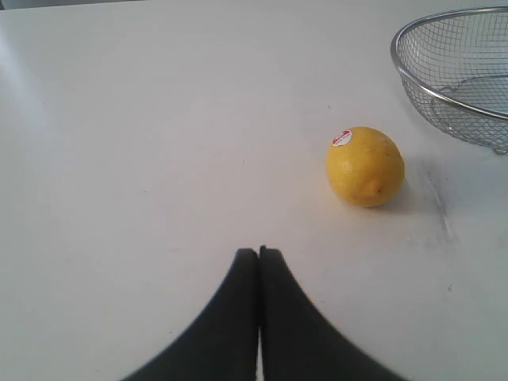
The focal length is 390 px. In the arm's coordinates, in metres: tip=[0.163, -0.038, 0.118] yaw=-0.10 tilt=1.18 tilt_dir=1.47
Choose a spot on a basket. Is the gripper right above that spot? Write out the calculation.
Basket: pixel (413, 80)
Spot straight below the gripper: below the image
Offset right in the image ≈ 0.126 m
Offset up in the image ≈ 0.215 m
Image right, in the arm's axes = (cos(yaw), sin(yaw)) = (cos(-0.10), sin(-0.10)) = (0.995, -0.100)
Image up, in the arm's axes = (-sin(yaw), cos(yaw)) = (0.100, 0.995)
Move = offset right × image right + offset up × image up = 0.126 × (0.995, -0.100) + 0.215 × (0.100, 0.995) = (0.147, 0.201) m
Goal = tip + move = (0.163, -0.038) + (0.147, 0.201) = (0.310, 0.163) m
Length of the move = √(0.147² + 0.201²) = 0.249 m
Lined up (within 0.02 m)? 0.249 ≥ 0.02, so no
